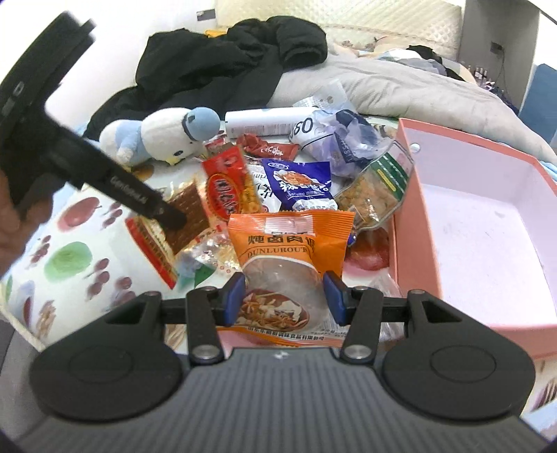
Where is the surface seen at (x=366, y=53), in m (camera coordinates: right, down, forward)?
(0.472, -0.919, 1.202)

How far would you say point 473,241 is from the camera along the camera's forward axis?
1.051 feet

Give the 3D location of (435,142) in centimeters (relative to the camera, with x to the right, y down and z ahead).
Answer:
(25.3, -12.2, 36.3)

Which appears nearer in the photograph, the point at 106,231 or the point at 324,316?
the point at 324,316

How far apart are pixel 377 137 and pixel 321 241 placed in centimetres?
31.8

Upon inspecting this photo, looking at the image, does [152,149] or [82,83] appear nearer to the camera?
[152,149]

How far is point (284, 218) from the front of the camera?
0.524 feet

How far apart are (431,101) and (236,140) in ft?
1.75

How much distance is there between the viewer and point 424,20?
3.932 feet

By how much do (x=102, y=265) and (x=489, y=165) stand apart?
652 mm

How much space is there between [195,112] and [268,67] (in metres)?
0.34

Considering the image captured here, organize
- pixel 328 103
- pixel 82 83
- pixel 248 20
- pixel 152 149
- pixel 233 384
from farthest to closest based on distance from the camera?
pixel 82 83 > pixel 248 20 > pixel 328 103 > pixel 152 149 > pixel 233 384

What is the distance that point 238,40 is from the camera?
25.85 inches

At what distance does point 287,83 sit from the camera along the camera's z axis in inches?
24.27

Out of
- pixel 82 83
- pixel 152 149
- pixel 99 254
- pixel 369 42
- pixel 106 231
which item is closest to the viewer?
pixel 99 254

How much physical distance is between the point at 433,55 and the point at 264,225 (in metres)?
1.59

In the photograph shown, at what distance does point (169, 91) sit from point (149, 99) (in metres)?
0.07

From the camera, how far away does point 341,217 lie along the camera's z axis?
154 mm

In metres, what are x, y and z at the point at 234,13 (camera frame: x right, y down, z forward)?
(-0.352, -1.478, 1.430)

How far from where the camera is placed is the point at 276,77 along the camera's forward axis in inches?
24.56

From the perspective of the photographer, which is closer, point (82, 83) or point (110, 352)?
point (110, 352)

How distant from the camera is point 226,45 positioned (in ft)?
1.90

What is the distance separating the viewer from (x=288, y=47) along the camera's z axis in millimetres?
613
